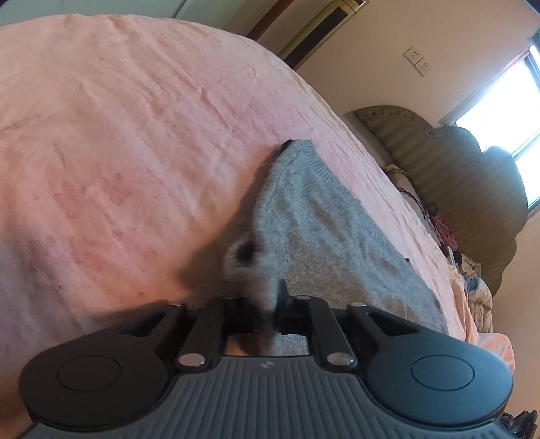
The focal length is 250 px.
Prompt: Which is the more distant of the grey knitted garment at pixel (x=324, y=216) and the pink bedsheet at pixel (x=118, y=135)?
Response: grey knitted garment

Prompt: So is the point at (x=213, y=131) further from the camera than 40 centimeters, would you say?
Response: Nope

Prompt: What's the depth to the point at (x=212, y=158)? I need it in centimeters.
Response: 19.0

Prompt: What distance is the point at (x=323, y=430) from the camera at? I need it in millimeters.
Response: 38

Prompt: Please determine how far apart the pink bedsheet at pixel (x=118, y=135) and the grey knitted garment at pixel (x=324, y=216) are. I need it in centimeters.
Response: 18.3

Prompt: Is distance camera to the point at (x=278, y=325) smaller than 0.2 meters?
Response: Yep

